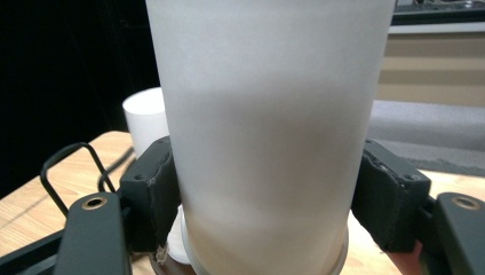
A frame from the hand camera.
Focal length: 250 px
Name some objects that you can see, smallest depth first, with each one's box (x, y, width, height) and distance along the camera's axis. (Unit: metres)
black cable: [97, 147, 37, 45], 0.249 m
black cable: [40, 142, 74, 75], 0.296 m

